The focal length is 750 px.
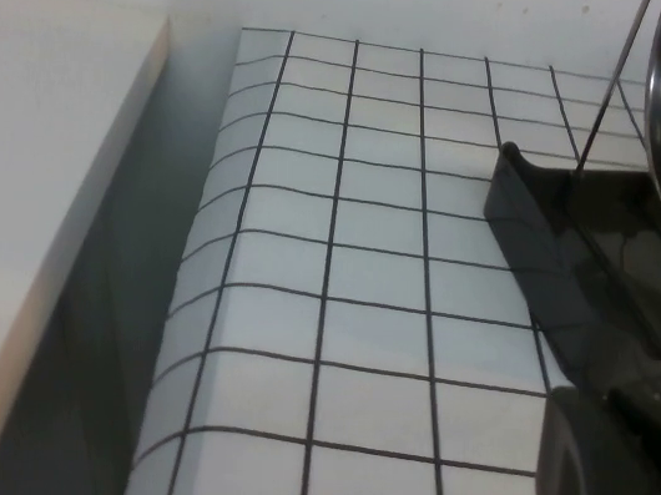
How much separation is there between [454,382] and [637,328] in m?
0.118

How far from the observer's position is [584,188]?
471 millimetres

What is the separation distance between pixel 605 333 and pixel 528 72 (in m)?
0.354

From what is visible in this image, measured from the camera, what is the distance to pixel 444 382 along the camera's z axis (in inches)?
14.16

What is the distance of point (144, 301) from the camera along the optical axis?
83.9cm

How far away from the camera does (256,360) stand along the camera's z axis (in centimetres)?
35.7

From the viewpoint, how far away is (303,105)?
55.1cm

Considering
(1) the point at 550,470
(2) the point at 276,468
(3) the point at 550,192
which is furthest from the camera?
(3) the point at 550,192

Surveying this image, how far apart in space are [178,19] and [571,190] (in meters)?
0.362

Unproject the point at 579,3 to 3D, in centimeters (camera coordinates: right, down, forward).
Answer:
(20.0, -19.7, 61.9)

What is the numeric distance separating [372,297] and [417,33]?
0.323 m

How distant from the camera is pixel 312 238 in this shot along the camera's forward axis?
43.1 centimetres

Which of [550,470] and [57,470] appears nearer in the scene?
[550,470]

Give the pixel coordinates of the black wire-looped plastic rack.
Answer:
(588, 254)

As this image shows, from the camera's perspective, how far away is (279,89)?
0.567 metres

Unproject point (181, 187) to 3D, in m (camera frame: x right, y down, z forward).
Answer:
(-0.148, -0.060, 0.744)

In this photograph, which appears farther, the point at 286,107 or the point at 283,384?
the point at 286,107

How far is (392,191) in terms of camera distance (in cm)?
47.6
